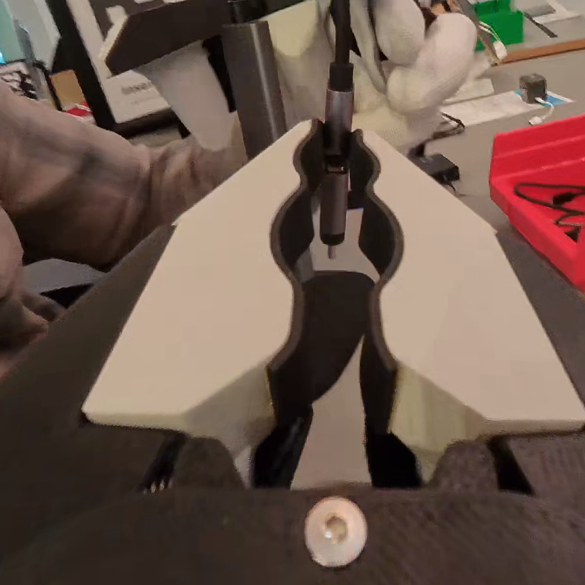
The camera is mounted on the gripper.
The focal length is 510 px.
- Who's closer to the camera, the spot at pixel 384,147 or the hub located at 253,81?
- The spot at pixel 384,147
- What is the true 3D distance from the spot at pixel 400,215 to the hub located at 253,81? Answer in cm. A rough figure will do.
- 9 centimeters
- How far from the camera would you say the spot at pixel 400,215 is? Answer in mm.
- 96 millimeters
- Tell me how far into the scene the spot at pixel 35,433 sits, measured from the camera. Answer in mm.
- 70 millimeters
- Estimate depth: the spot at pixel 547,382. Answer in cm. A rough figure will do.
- 7 centimeters
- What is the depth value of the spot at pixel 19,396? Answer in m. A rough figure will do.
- 0.07 meters
